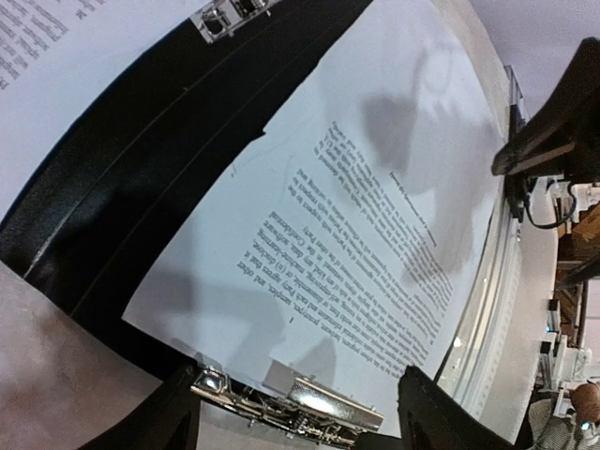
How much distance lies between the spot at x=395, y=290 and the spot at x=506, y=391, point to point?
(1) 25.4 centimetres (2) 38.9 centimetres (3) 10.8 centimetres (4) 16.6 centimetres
(2) 38.9 centimetres

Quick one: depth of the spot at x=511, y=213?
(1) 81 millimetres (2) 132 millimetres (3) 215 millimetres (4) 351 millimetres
(4) 351 millimetres

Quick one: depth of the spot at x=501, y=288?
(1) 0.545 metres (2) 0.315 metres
(2) 0.315 metres

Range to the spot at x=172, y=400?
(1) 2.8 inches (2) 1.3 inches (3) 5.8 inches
(1) 2.8 inches

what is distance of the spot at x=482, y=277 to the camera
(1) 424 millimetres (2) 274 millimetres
(2) 274 millimetres

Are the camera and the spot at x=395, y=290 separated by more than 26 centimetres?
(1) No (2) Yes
(1) No

